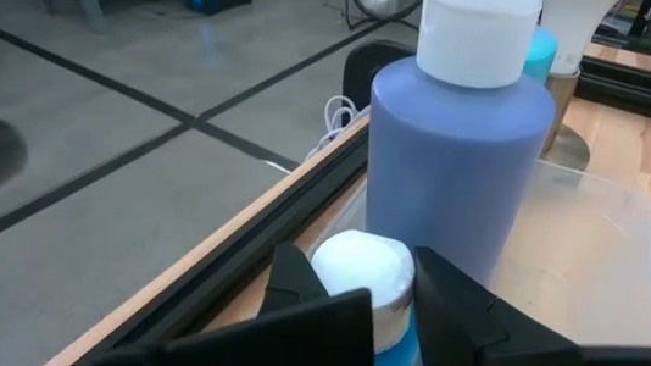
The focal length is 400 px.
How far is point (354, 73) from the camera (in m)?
0.393
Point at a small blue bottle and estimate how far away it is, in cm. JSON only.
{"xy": [462, 112], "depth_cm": 9.1}
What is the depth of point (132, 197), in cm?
145.1
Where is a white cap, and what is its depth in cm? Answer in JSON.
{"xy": [480, 4], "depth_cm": 8.1}
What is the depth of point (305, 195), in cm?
25.2
